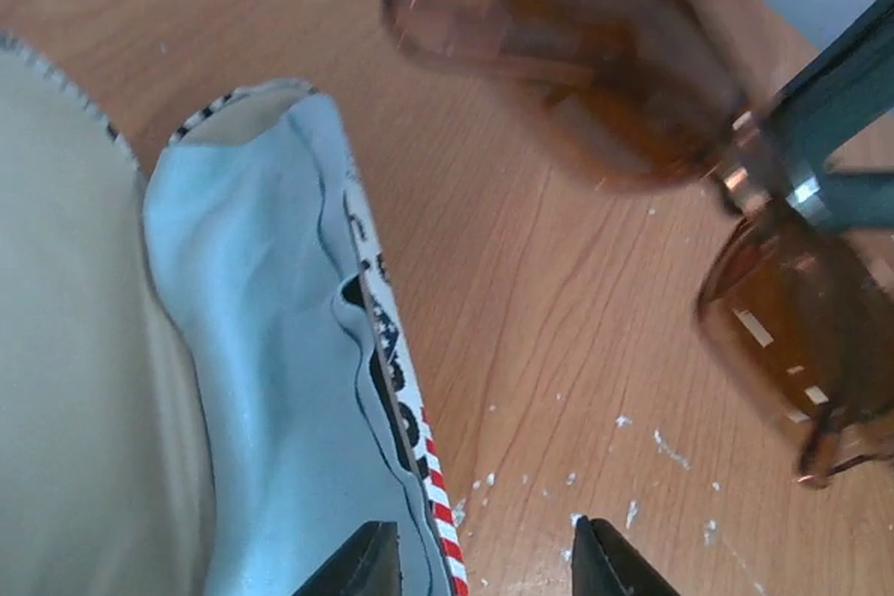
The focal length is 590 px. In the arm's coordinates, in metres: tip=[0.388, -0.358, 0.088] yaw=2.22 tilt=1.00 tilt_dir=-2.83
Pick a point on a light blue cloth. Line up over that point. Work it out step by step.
Light blue cloth: at (252, 256)
Going straight down, the gripper lands at: (353, 593)
Gap right in the image ≈ -0.042 m
Gap up in the image ≈ 0.078 m
Image right, in the arm's axes = (cos(yaw), sin(yaw)) = (cos(2.22), sin(2.22)) = (-0.605, 0.797)
Image up, in the arm's axes = (-sin(yaw), cos(yaw)) = (-0.797, -0.605)
Move = gap right × image right + gap up × image up = -0.042 × (-0.605, 0.797) + 0.078 × (-0.797, -0.605) = (-0.037, -0.081) m
Goal = tip + move = (0.388, -0.358) + (-0.037, -0.081) = (0.351, -0.439) m
Distance to move = √((-0.037)² + (-0.081)²) = 0.089 m
Lined up already (within 0.02 m)? 0.089 ≥ 0.02, so no
